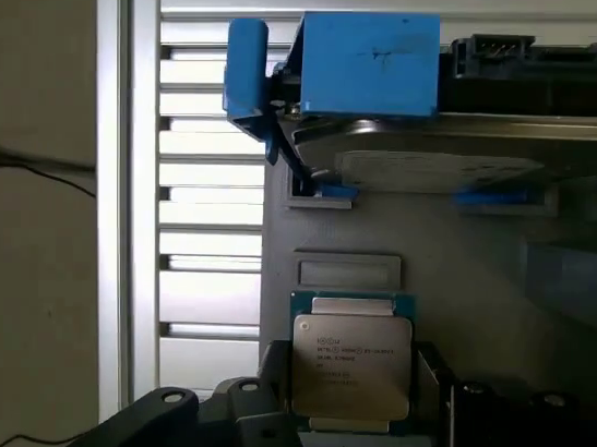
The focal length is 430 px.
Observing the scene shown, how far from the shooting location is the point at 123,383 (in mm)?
255

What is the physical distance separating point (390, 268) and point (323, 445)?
107 millimetres

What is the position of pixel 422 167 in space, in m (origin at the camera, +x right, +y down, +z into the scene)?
(0.040, -0.018, 0.137)

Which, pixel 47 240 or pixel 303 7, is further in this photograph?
pixel 47 240

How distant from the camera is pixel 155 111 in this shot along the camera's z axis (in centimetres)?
24.9

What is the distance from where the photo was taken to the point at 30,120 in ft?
3.762

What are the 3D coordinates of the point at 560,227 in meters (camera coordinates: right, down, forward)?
(0.141, 0.002, 0.223)

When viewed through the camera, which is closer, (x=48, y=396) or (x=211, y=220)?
(x=211, y=220)

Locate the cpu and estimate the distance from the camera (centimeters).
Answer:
(351,367), 14.1 centimeters

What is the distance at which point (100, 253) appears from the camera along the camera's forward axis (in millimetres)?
252

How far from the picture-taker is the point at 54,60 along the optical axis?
3.715 ft

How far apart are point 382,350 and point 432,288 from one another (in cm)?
10.2

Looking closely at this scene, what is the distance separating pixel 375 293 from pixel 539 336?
135 millimetres

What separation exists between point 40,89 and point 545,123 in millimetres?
1317

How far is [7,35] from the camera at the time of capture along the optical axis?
3.765ft

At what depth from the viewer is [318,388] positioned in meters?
0.142

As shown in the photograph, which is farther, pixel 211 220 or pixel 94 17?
pixel 94 17

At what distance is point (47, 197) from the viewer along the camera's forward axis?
45.23 inches
